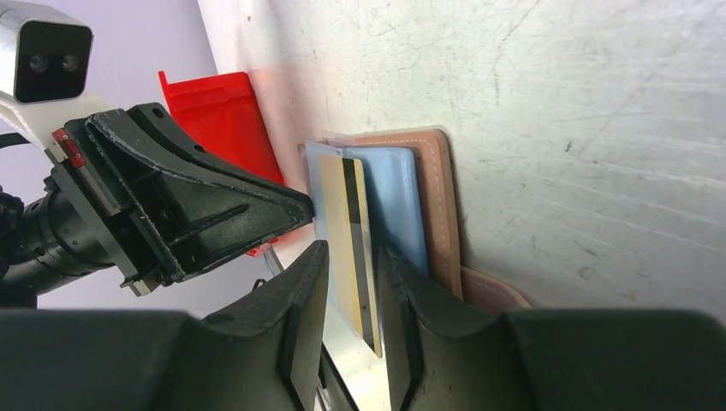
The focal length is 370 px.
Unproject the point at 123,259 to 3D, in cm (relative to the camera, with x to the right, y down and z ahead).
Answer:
(-12.8, 3.0, 19.9)

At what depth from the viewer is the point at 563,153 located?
2.75 inches

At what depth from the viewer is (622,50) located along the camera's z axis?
55 mm

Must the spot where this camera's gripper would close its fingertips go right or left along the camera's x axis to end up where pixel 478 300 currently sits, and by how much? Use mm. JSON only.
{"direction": "right", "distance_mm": 37}

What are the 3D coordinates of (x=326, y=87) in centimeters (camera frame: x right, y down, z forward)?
(-1.6, -5.6, 17.6)

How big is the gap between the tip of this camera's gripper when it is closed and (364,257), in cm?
1.2

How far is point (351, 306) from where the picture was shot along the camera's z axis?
182 millimetres

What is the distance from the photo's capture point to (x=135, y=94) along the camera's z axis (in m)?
0.638

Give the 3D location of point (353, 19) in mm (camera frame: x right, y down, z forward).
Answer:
(-2, -66, 132)

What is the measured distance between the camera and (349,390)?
0.363 m

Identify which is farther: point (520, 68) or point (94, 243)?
point (94, 243)

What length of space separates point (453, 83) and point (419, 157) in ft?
0.091

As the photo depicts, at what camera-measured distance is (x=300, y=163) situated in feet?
0.879

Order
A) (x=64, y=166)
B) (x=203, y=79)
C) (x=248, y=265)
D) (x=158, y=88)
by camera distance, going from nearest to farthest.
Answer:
1. (x=64, y=166)
2. (x=203, y=79)
3. (x=158, y=88)
4. (x=248, y=265)

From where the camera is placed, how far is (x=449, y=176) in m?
0.104

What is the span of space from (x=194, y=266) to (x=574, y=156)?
0.205m

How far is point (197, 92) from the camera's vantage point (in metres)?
0.340

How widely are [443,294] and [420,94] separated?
0.057m

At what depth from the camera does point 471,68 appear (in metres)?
0.086

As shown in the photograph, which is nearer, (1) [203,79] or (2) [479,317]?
(2) [479,317]

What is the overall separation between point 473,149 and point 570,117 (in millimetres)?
29

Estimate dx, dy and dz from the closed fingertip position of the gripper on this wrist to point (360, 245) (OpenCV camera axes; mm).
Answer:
(3, -1, 12)

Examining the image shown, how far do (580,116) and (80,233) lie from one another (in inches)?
9.79

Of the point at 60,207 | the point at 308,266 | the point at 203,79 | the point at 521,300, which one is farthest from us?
the point at 203,79

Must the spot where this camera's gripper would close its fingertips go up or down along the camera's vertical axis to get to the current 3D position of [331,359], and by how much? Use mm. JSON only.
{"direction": "down", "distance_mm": 164}

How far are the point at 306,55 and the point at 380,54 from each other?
0.082 m
